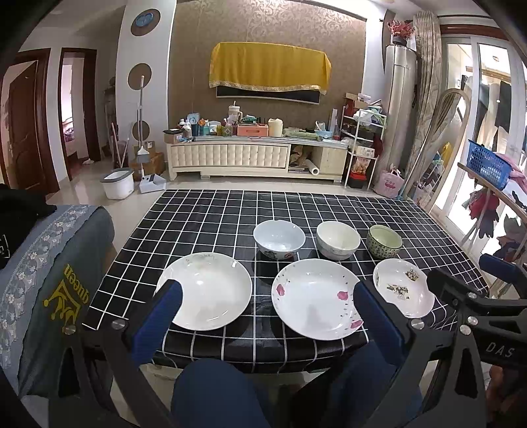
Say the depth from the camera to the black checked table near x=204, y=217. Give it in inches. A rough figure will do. Approximately 22 in.
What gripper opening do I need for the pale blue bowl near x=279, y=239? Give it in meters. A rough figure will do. I'd put it at 0.11 m.
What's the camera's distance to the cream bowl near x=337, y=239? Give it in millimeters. It's 496 mm away.
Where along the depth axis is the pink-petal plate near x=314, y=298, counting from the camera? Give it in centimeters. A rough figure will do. The depth is 36 cm.
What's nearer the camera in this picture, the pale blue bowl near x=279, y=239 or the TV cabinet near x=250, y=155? It's the pale blue bowl.
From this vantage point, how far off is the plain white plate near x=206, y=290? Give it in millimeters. It's roughly 353 mm from the lens.
